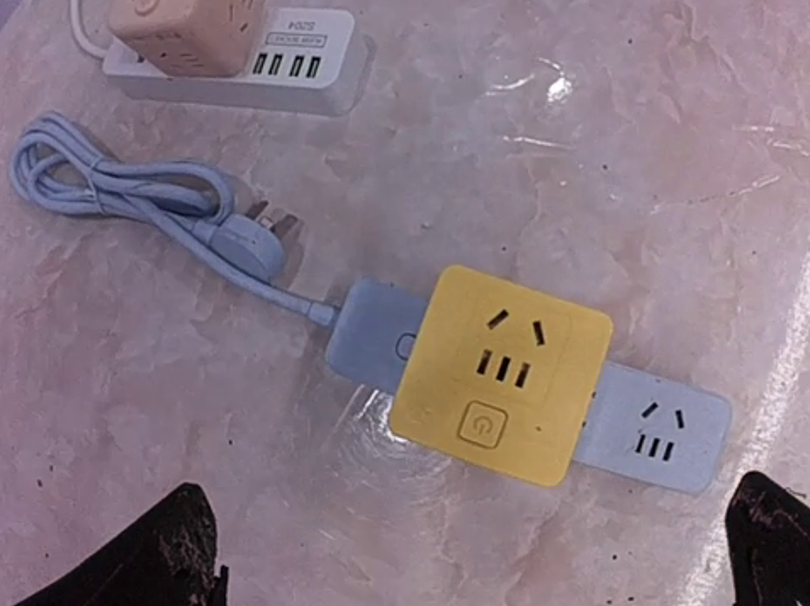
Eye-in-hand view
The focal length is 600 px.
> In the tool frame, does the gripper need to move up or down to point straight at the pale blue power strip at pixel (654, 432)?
down
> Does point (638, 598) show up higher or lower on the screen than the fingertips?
lower
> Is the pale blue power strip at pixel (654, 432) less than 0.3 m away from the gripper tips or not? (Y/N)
Y
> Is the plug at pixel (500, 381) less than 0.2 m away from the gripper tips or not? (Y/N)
Y
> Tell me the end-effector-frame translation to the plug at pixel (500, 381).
right: 0.011 m, then down: 0.038 m, then forward: 0.080 m
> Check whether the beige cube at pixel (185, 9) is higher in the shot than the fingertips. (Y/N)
Y
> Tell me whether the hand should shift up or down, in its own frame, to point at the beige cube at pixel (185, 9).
up
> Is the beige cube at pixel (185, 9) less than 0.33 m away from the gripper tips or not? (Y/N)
Y
